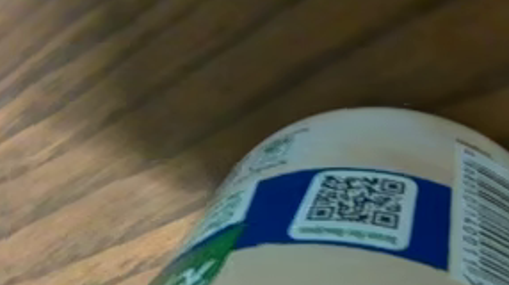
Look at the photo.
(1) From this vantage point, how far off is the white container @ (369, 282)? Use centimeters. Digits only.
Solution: 6.3
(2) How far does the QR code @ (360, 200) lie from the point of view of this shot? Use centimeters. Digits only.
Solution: 7.5
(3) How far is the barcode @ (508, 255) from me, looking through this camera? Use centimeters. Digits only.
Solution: 7.3
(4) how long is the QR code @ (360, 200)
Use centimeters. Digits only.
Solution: 1.1
